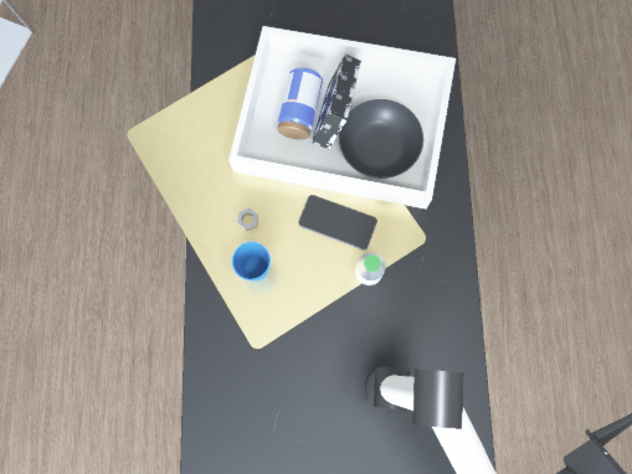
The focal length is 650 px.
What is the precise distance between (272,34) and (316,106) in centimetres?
17.9

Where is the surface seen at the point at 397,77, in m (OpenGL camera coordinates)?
(0.174, 0.340, -1.372)

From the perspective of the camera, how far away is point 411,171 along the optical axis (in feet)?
4.364

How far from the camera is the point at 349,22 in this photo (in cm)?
140.4

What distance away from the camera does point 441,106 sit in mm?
1281

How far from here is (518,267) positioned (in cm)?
215.6

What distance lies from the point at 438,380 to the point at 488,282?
4.755 ft

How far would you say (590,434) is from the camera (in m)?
0.942

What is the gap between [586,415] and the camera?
6.769 ft

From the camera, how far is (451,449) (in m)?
0.801

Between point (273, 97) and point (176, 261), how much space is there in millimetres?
974

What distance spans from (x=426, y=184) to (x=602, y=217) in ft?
3.825

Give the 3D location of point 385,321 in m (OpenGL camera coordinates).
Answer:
(0.133, -0.163, -1.275)

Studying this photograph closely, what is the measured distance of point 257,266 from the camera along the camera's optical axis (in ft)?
4.255

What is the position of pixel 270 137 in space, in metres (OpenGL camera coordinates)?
(-0.097, 0.211, -1.351)

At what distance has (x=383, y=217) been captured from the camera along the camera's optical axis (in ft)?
4.316
